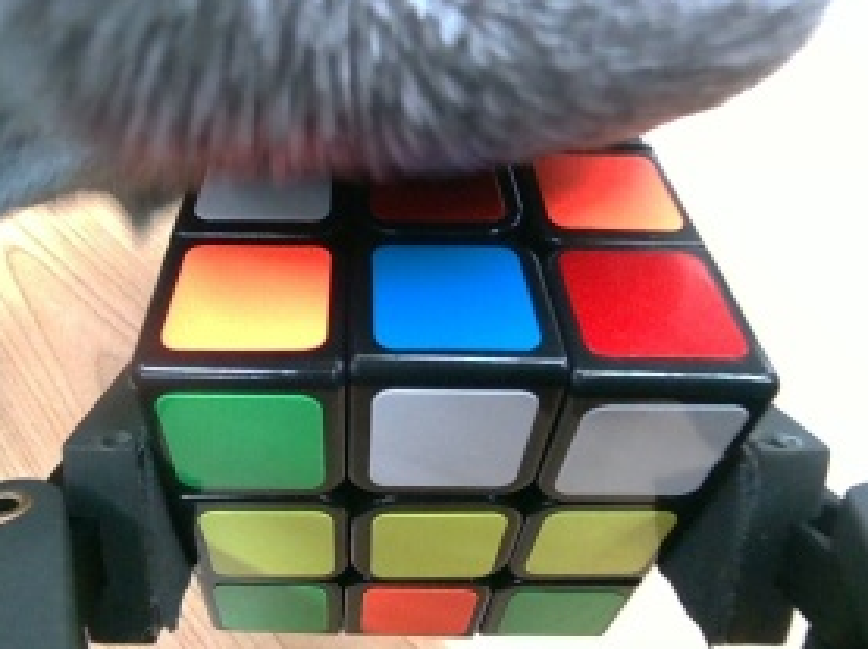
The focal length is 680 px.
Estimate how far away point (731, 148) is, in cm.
27.7
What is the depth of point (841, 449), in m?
0.185
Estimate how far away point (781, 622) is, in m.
0.075
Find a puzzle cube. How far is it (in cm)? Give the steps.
Location: (452, 409)
Endpoints: (156, 428), (774, 376)
Size in the image = √((774 − 156)² + (428 − 376)²) = 620 px
Real size ≈ 6.1 cm
Distance from the camera = focal length × real size ÷ size in the image = 680 × 6.1 ÷ 620 = 6.7 cm
